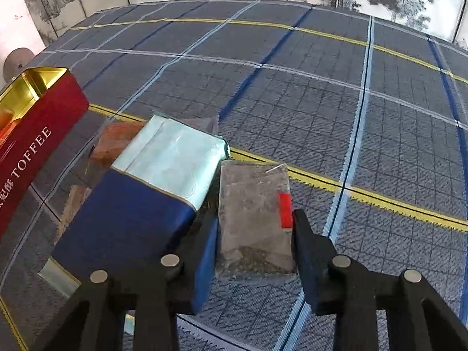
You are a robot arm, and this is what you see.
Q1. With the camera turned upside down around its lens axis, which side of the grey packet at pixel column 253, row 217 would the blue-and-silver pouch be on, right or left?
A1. right

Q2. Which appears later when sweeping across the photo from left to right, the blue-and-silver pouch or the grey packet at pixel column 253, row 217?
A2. the grey packet

